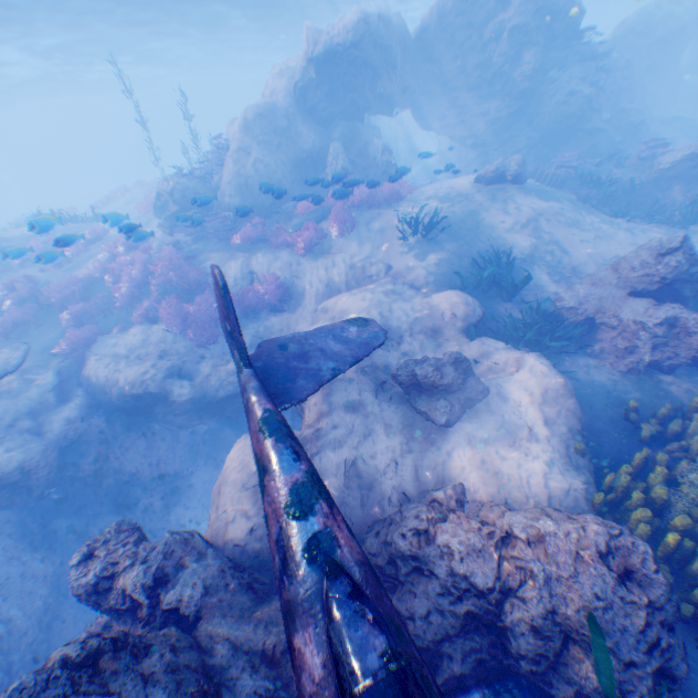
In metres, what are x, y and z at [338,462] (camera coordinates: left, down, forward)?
(0.17, 1.84, 5.77)

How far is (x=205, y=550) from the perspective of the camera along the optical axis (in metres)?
4.66

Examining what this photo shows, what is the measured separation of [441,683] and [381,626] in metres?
1.42

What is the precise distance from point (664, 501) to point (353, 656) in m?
4.85

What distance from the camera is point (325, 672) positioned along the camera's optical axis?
2868mm

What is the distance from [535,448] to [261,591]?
4.38 metres

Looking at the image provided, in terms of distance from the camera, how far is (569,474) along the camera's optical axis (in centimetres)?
513

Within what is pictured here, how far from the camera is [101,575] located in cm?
440

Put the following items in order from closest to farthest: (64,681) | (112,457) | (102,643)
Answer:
(64,681), (102,643), (112,457)

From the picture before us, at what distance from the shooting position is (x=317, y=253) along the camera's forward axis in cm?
1350

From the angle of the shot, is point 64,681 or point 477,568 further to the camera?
point 477,568

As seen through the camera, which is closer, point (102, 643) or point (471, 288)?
point (102, 643)

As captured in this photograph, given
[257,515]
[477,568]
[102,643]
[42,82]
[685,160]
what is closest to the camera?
[102,643]

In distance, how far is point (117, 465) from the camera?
11.5 meters

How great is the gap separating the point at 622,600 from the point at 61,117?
111 metres

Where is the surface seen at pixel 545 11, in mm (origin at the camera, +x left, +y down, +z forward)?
(-8840, -15233, 15901)

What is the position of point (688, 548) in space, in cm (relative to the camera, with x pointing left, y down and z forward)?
(-424, 248, 443)

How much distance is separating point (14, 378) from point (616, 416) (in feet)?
54.3

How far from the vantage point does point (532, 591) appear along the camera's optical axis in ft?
11.9

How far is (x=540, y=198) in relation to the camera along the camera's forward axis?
13.0m

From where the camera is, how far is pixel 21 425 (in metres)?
9.79

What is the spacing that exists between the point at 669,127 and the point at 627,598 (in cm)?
3108

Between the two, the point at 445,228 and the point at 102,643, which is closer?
the point at 102,643
